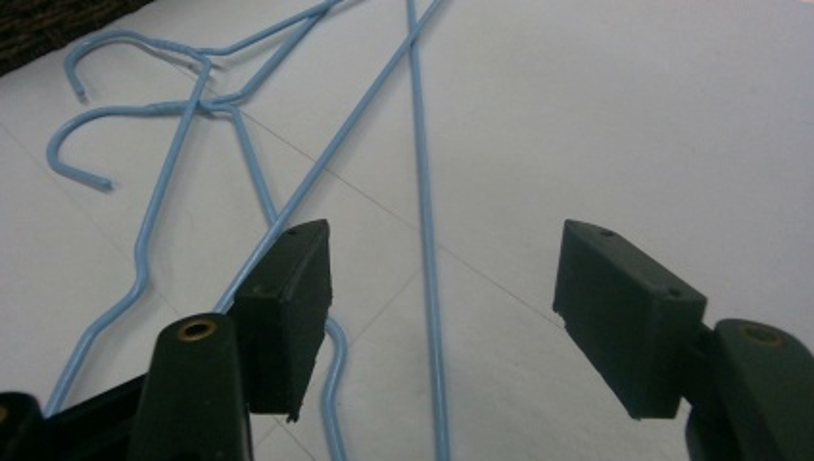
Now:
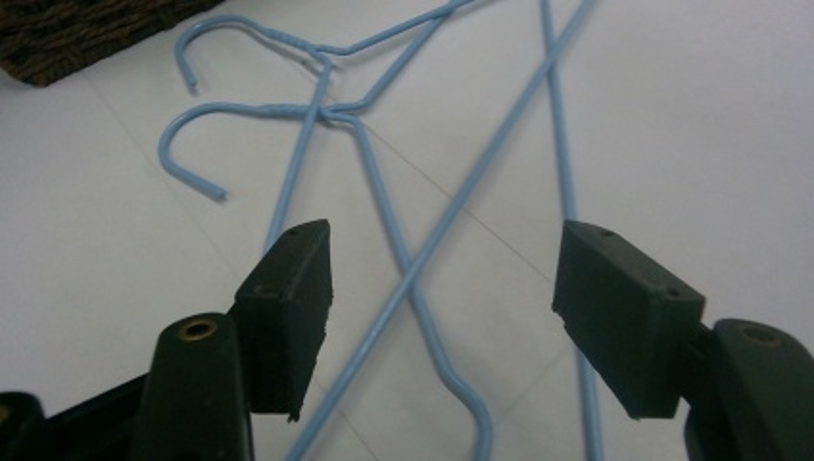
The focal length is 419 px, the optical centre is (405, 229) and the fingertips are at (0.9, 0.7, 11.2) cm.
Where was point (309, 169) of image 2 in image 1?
[191, 155]
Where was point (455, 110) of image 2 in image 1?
[327, 92]
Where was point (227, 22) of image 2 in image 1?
[116, 37]
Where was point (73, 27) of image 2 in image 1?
out of view
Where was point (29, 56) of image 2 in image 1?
out of view
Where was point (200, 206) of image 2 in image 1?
[88, 197]
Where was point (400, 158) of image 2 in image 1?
[275, 137]
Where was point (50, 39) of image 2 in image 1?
out of view
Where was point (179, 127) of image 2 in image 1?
[68, 132]
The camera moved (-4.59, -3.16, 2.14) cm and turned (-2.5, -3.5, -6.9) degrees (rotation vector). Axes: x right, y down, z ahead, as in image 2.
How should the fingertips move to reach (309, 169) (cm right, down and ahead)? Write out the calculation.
In image 1: (191, 155)
Lens distortion: small
Corrected for the turn = (191, 155) rotated by (2.5, 3.5, 6.9) degrees = (232, 115)
Shift in x = 232 − 309 = -77 px
Pixels from centre = 232 − 405 = -173 px
Depth = (focal length × move right − pixels from centre × move ahead) ÷ shift = (419 × (-4.59) − (-173) × 2.14) ÷ (-77) = (-1923.21 − (-370.22)) ÷ (-77) = -1552.99 ÷ (-77) = 20.2 cm
Right of the camera = (x − centre x) × depth ÷ focal length = (309 − 405) × 20.2 ÷ 419 = -4.6 cm
Down from the camera = (y − centre y) × depth ÷ focal length = (169 − 229) × 20.2 ÷ 419 = -2.9 cm
From the fingertips = (right, down, depth) − fingertips = (-4.6, -2.9, 20.2) − (0.9, 0.7, 11.2) = (-5.5, -3.6, 9.0) cm
Would the fingertips close on that exact spot? no
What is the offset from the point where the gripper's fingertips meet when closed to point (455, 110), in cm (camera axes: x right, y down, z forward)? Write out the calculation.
In image 1: (327, 92)
Lens distortion: small
Corrected for the turn = (327, 92) rotated by (2.5, 3.5, 6.9) degrees = (370, 66)
Shift in x = 370 − 455 = -85 px
Pixels from centre = 370 − 405 = -35 px
Depth = (focal length × move right − pixels from centre × move ahead) ÷ shift = (419 × (-4.59) − (-35) × 2.14) ÷ (-85) = (-1923.21 − (-74.9)) ÷ (-85) = -1848.31 ÷ (-85) = 21.7 cm
Right of the camera = (x − centre x) × depth ÷ focal length = (455 − 405) × 21.7 ÷ 419 = 2.6 cm
Down from the camera = (y − centre y) × depth ÷ focal length = (110 − 229) × 21.7 ÷ 419 = -6.2 cm
From the fingertips = (right, down, depth) − fingertips = (2.6, -6.2, 21.7) − (0.9, 0.7, 11.2) = (1.7, -6.9, 10.5) cm
Would the fingertips close on that exact spot? no
